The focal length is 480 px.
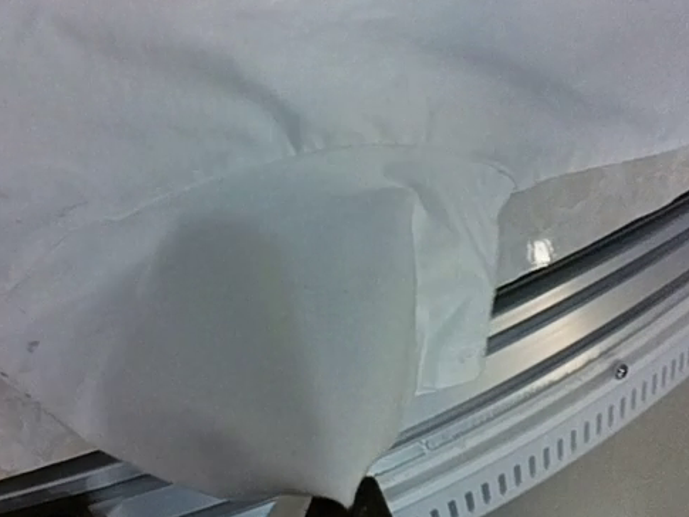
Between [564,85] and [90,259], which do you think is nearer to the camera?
[90,259]

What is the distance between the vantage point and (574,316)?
9.49 inches

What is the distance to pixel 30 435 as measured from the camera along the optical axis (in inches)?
6.76

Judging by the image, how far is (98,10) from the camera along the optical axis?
0.474 feet

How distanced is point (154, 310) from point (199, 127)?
0.068m

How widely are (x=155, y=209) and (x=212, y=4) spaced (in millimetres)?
79

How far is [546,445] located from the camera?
255 millimetres

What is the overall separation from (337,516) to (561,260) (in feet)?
0.645

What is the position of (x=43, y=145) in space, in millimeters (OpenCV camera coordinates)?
(-113, -42, 153)

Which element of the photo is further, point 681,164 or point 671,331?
point 671,331

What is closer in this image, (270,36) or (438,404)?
(270,36)

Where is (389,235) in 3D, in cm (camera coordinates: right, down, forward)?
(1.7, -0.9, 18.3)

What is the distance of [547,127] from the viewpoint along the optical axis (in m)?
0.213

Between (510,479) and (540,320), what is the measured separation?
0.099 metres

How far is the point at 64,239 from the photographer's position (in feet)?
0.533

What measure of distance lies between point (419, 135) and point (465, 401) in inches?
5.13

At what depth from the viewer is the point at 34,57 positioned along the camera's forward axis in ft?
0.469

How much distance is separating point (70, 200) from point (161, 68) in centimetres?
6.0

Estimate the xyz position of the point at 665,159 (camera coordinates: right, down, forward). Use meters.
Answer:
(0.194, -0.059, 0.243)

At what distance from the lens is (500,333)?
0.747 feet

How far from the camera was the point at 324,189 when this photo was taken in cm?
18.0

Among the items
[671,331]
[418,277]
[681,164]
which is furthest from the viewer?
[671,331]

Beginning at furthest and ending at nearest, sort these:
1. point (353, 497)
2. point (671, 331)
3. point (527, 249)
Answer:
point (671, 331) → point (527, 249) → point (353, 497)
